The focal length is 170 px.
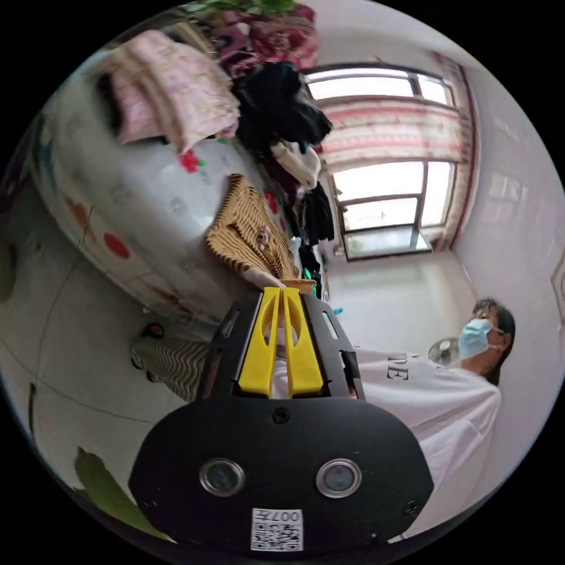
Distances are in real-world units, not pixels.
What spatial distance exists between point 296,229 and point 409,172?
1.880 metres

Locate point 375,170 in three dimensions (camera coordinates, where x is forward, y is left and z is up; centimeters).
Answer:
(156.8, -112.5, 143.8)

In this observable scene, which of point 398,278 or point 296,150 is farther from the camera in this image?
point 398,278

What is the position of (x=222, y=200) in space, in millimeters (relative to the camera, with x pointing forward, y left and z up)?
(402, 173, 237)

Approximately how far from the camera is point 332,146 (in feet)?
4.366

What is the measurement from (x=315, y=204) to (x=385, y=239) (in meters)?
2.183

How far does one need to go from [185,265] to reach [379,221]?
2.749 m

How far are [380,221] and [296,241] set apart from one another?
1.892 metres

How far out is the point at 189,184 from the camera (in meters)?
0.277

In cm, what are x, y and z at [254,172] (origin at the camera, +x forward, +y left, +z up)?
(61.4, 13.2, 49.7)

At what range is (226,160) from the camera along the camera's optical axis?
1.382 feet

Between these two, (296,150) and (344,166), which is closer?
(296,150)

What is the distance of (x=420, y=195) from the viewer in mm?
1628

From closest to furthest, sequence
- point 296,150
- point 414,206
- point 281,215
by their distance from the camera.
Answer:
1. point 296,150
2. point 281,215
3. point 414,206

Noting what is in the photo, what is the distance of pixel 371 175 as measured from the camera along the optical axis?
163.3cm

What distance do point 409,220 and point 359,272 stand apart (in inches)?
49.63

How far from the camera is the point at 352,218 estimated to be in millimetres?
2305

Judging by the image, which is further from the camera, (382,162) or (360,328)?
(360,328)

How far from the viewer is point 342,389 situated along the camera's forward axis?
0.059 metres

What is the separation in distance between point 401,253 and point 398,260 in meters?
0.186

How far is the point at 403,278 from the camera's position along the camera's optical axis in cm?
240.7

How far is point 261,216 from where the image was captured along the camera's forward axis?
59.9cm

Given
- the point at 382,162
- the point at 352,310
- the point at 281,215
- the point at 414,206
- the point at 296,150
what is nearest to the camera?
the point at 296,150
